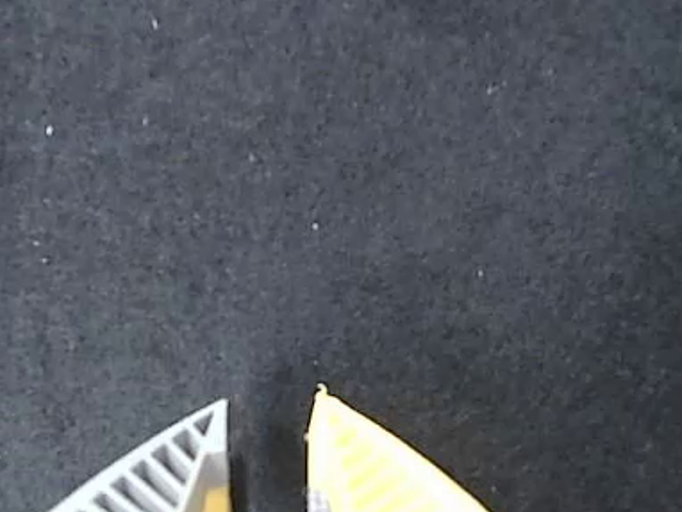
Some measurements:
### Compare the depth of the point at (93, 500) and the point at (598, 173); which is closer to the camera?
point at (93, 500)

### camera to the point at (661, 254) distance pls
Use cm.
12.0

### How far off is the point at (63, 239) from whoever took this picture? Use cm.
12.5

